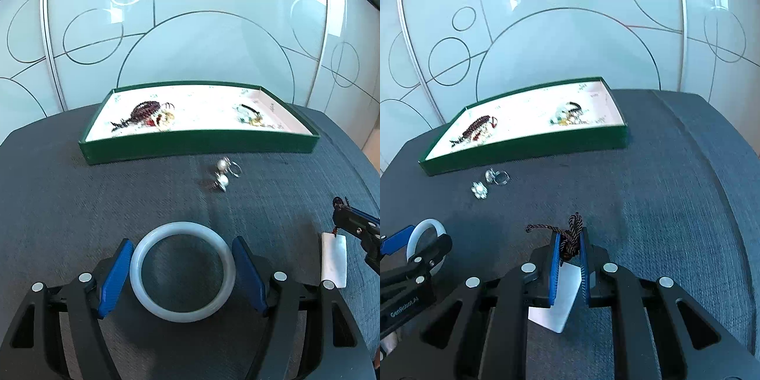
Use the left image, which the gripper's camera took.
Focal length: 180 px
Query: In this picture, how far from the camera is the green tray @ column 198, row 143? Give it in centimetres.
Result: 20.2 centimetres
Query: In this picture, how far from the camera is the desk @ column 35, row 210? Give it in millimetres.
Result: 151 millimetres
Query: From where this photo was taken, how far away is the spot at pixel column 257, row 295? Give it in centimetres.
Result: 6.8 centimetres
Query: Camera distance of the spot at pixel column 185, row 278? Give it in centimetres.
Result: 12.2 centimetres
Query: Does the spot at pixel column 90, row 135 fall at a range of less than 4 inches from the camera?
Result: no
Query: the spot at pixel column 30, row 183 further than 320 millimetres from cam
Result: no
